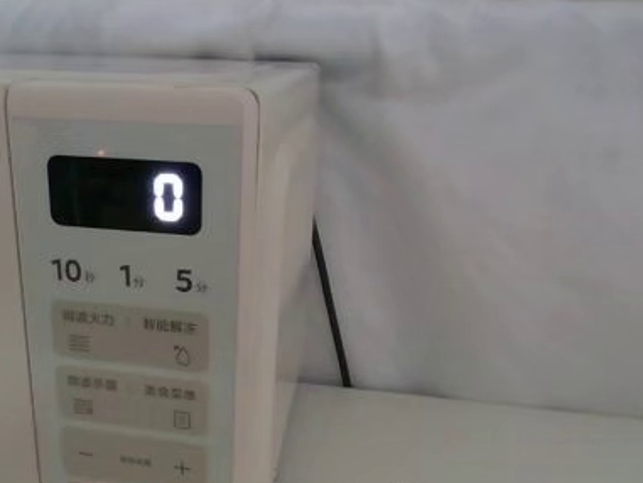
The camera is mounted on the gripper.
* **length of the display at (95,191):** 5.1 cm.
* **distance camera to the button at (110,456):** 25.5 cm.
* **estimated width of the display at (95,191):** 2.3 cm.
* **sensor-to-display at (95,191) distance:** 21.8 cm.
